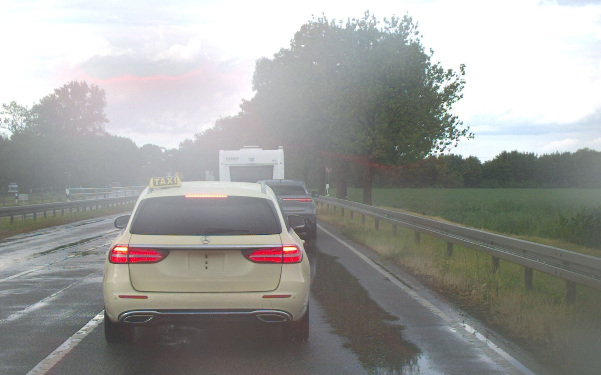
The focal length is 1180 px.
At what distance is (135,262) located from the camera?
965cm

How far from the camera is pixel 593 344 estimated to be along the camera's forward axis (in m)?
9.55

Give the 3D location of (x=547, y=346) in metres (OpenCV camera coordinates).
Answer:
(2.18, 1.40, 10.45)

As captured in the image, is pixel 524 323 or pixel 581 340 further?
pixel 524 323

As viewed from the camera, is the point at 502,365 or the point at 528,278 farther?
the point at 528,278

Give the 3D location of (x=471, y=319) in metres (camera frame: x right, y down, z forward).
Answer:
(1.79, 1.38, 12.38)

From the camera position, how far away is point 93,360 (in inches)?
377

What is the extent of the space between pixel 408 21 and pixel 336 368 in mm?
59427

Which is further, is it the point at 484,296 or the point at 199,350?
the point at 484,296

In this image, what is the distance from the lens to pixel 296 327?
962 cm

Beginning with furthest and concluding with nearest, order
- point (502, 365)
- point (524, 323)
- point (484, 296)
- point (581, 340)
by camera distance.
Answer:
point (484, 296)
point (524, 323)
point (581, 340)
point (502, 365)

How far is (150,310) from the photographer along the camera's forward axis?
955cm

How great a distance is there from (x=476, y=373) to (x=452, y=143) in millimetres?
55437

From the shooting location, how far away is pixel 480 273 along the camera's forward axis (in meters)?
16.4

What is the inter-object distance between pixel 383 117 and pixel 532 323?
173 ft

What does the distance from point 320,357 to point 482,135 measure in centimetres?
5757

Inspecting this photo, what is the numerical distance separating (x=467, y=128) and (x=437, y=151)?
4.31 metres

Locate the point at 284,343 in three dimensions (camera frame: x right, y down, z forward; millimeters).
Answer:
(-143, 1356, 10294)

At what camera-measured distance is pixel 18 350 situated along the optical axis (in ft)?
33.9

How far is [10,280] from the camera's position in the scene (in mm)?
17886

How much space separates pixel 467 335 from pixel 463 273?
5.85 metres

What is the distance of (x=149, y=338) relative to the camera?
953 cm

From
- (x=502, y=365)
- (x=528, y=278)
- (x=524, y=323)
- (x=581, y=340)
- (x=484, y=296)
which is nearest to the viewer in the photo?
(x=502, y=365)
